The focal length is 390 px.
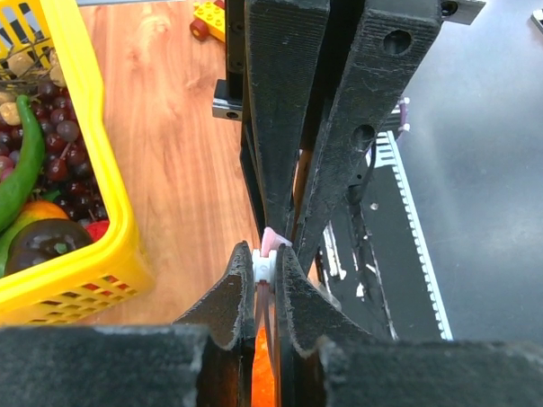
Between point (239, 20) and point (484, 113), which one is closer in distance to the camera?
point (239, 20)

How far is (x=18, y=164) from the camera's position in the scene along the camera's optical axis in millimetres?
345

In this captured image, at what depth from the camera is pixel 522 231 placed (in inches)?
18.87

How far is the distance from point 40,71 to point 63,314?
25.2 cm

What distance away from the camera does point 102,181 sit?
0.215 meters

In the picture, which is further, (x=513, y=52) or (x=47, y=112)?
(x=513, y=52)

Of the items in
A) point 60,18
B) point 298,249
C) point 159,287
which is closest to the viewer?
point 298,249

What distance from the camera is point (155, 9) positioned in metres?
0.577

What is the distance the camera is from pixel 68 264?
19.8cm

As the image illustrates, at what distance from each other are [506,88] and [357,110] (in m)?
0.553

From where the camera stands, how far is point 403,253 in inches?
18.08

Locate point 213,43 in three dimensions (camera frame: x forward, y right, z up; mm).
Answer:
(560, -84, 231)

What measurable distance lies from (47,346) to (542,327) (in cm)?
53.6

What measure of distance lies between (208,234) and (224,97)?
0.290 metres

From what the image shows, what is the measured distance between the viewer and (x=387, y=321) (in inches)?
16.96

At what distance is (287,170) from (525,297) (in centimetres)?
44.4

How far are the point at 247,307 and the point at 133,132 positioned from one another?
460 mm

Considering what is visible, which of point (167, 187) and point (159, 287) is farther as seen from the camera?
point (167, 187)

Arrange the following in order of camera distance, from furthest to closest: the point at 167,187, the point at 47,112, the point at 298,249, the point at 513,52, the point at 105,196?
1. the point at 513,52
2. the point at 167,187
3. the point at 47,112
4. the point at 105,196
5. the point at 298,249

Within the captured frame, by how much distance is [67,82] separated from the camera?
0.246 m

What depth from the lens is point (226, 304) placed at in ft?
0.291

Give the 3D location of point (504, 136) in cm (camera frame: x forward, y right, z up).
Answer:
(52.9, 31.9, 9.2)

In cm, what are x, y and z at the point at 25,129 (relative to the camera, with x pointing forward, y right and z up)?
(36.4, -23.3, 7.0)
